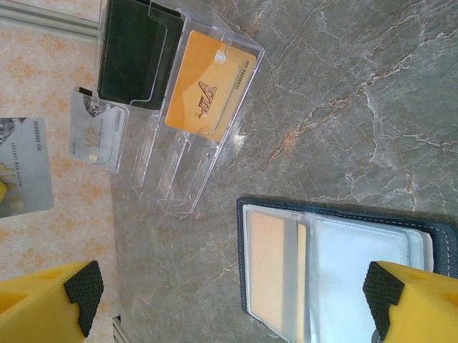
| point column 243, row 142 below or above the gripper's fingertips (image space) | above |
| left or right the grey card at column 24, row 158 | left |
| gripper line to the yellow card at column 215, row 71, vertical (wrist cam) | 45 millimeters up |
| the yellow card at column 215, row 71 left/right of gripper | left |
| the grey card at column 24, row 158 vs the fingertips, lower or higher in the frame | higher |
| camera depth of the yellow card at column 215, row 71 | 226 millimeters |
